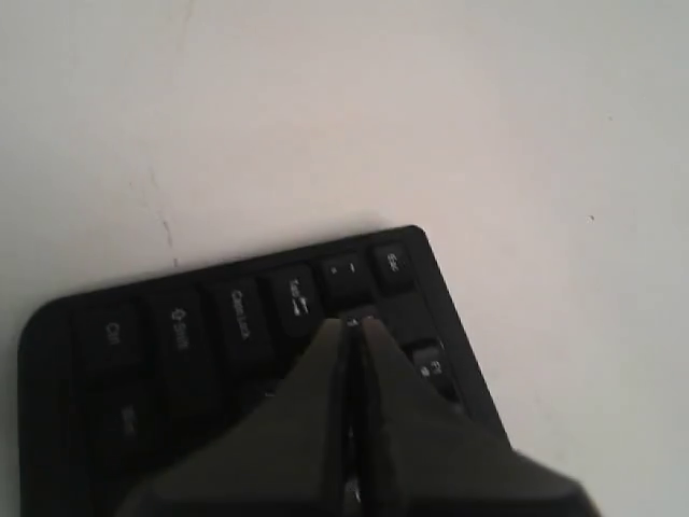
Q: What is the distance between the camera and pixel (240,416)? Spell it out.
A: Six inches.
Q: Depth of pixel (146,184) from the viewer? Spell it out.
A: Eight inches.
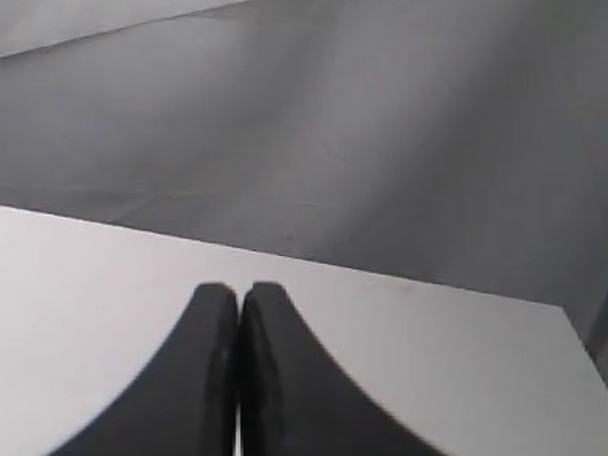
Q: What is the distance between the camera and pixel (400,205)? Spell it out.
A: Thirty-nine inches.
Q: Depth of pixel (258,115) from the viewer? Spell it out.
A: Thirty-seven inches.
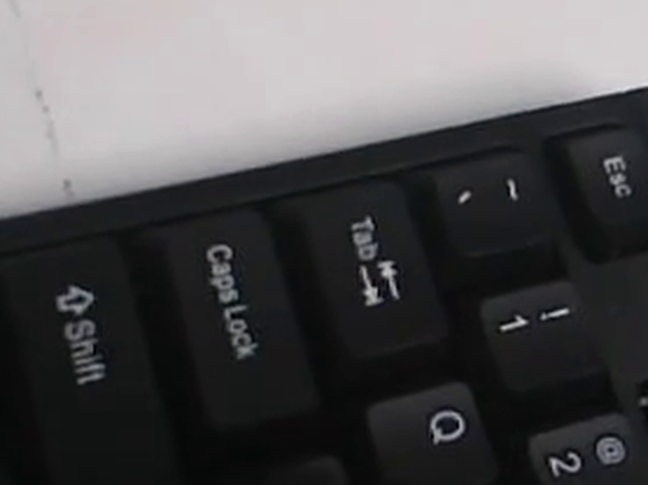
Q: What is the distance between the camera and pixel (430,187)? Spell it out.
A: Six inches.
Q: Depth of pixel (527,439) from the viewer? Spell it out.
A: Six inches.
